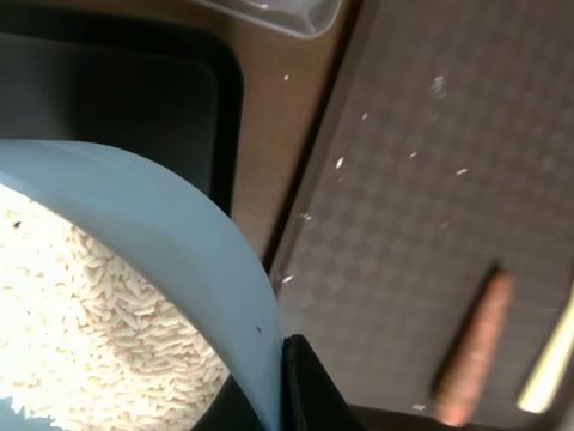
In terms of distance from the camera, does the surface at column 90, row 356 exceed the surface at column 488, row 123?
no

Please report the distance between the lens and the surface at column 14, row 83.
20.0 cm

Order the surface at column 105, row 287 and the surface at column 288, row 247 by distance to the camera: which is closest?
the surface at column 105, row 287

